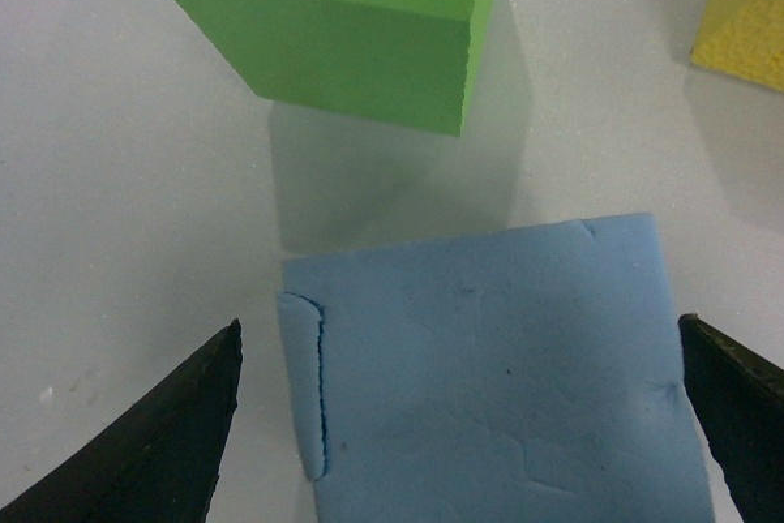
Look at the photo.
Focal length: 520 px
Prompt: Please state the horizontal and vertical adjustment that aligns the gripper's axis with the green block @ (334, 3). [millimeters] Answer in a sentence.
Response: In the gripper frame, pointing the fingers straight at the green block @ (334, 3) calls for a shift of 19 mm to the left and 56 mm up.

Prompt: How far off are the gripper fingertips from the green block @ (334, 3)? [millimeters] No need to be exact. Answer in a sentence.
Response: The fingertips are 64 mm from the green block @ (334, 3).

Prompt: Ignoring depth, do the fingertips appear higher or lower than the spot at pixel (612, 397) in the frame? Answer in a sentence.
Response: The fingertips are higher in the frame.

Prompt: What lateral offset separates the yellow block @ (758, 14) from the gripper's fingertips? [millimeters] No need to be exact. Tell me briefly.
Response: Just about 76 mm to the right.

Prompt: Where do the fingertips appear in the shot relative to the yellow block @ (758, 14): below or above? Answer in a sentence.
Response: In the shot, the fingertips are below the yellow block @ (758, 14).

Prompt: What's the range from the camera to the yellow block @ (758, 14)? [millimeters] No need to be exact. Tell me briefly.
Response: Maybe 119 mm.

